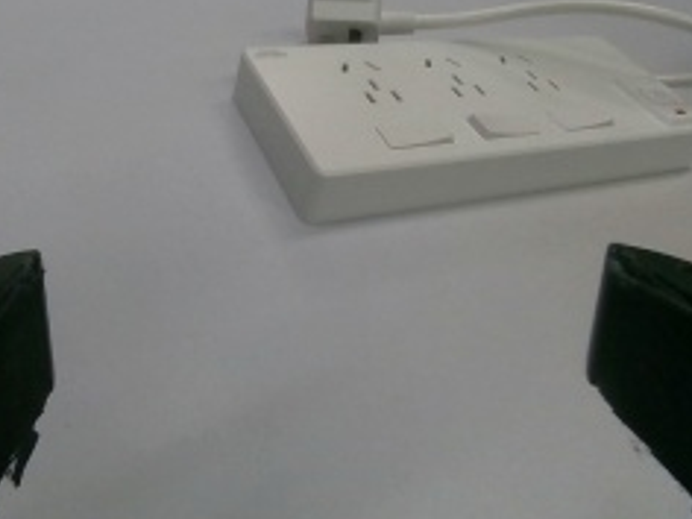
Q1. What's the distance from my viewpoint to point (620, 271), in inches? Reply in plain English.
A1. About 3.6 inches.

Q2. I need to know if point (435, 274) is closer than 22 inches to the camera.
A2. yes

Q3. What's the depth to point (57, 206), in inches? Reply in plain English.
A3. I'd estimate 8.4 inches.

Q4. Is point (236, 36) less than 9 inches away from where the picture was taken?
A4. no

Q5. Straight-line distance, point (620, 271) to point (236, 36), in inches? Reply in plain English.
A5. Around 10.9 inches.

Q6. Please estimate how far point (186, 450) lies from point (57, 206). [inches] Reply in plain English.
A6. Somewhere around 4.0 inches.

